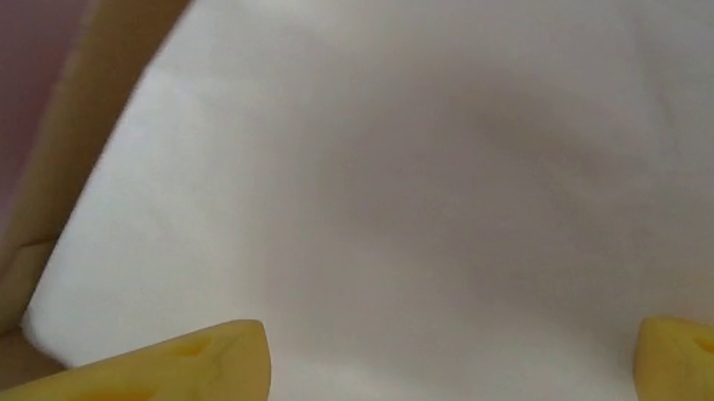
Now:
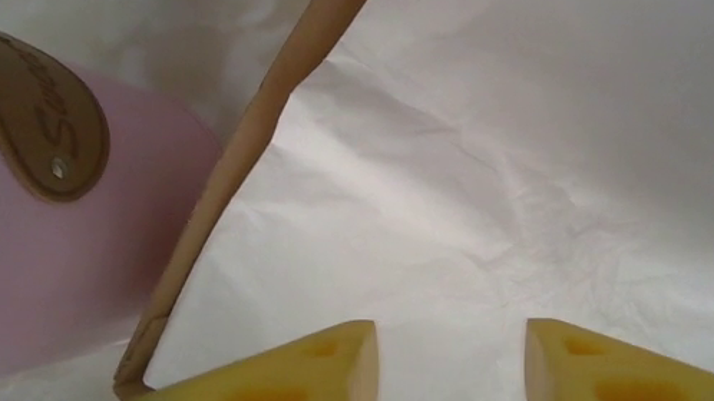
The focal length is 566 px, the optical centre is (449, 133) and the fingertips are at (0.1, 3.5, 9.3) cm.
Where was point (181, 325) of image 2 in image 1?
[73, 264]
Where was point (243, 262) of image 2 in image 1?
[172, 171]
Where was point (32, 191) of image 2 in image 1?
out of view
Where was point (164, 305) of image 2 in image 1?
[42, 230]
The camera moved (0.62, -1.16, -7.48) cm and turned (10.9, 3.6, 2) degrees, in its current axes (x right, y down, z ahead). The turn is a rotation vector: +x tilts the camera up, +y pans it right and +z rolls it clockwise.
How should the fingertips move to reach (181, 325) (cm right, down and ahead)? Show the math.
Match in image 1: (73, 264)
Lens distortion: small
Without the rotation = (73, 264) rotated by (-10.9, -3.6, -2) degrees = (-3, 410)
Shift in x = -3 - 181 = -184 px
Pixels from centre = -3 - 449 = -452 px
Depth = (focal length × move right - pixels from centre × move ahead) / shift = (566 × 0.62 - (-452) × (-7.48)) / (-184) = (350.92 - 3380.96) / (-184) = -3030.04 / (-184) = 16.5 cm
Right of the camera = (x - centre x) × depth / focal length = (181 - 449) × 16.5 / 566 = -7.8 cm
Down from the camera = (y - centre y) × depth / focal length = (325 - 133) × 16.5 / 566 = 5.6 cm
From the fingertips = (right, down, depth) - fingertips = (-7.8, 5.6, 16.5) - (0.1, 3.5, 9.3) = (-7.9, 2.1, 7.2) cm
Between the fingers? no
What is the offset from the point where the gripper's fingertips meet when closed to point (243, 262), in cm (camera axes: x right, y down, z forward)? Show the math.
Match in image 1: (172, 171)
Lens distortion: small
Without the rotation = (172, 171) rotated by (-10.9, -3.6, -2) degrees = (119, 296)
Shift in x = 119 - 243 = -124 px
Pixels from centre = 119 - 449 = -330 px
Depth = (focal length × move right - pixels from centre × move ahead) / shift = (566 × 0.62 - (-330) × (-7.48)) / (-124) = (350.92 - 2468.4) / (-124) = -2117.48 / (-124) = 17.1 cm
Right of the camera = (x - centre x) × depth / focal length = (243 - 449) × 17.1 / 566 = -6.2 cm
Down from the camera = (y - centre y) × depth / focal length = (262 - 133) × 17.1 / 566 = 3.9 cm
From the fingertips = (right, down, depth) - fingertips = (-6.2, 3.9, 17.1) - (0.1, 3.5, 9.3) = (-6.3, 0.4, 7.8) cm
Between the fingers? no
